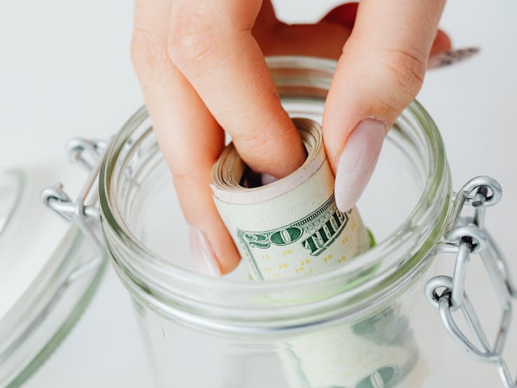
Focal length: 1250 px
Side to side, the width of the jar rim is about 7.1 centimetres.
Going straight from the jar rim near (185, 280) to the metal clasp near (496, 269) covers 8.0 centimetres.
The camera sees the jar rim at a depth of 25.9 centimetres.
